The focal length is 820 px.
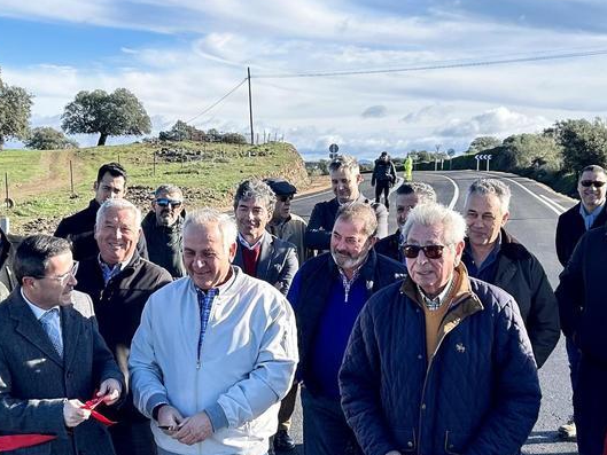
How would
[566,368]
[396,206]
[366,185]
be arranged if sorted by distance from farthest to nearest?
[366,185] > [566,368] > [396,206]

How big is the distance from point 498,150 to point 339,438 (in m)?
72.1

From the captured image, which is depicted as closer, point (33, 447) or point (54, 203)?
point (33, 447)

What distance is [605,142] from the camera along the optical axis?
4216 cm

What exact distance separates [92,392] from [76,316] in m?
0.37

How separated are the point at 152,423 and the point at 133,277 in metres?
0.90

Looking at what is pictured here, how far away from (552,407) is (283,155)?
49.0 metres

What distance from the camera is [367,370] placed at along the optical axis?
359 centimetres

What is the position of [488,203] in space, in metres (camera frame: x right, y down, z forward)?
(1.04, -0.13, 4.79)

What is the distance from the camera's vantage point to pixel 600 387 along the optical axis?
473 cm

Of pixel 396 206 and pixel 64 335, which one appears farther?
pixel 396 206

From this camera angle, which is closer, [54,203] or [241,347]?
[241,347]

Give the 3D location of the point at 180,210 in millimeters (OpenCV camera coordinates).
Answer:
(-982, -136, 6498)

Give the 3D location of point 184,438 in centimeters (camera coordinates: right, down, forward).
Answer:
(-51, 90, 344)

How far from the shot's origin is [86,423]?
3605 millimetres

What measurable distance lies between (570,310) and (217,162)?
45527 mm

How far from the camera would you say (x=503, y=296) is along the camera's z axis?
3469 millimetres

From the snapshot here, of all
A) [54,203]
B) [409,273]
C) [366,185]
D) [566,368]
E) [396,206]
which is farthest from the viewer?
[366,185]

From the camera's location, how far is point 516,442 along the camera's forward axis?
11.2 ft

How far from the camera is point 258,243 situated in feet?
20.4

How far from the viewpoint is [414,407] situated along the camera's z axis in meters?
3.41

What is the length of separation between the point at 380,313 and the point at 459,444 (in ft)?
2.03

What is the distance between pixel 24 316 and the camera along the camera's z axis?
3463 mm
